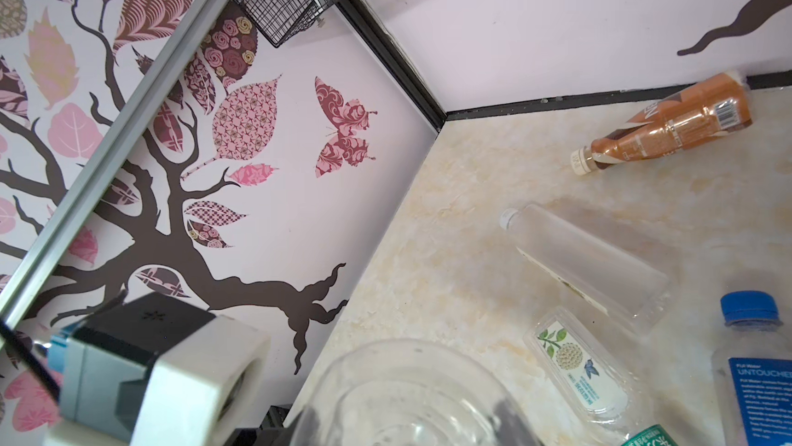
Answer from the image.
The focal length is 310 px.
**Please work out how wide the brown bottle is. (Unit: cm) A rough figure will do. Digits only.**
6

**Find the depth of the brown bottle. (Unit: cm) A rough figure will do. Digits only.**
31

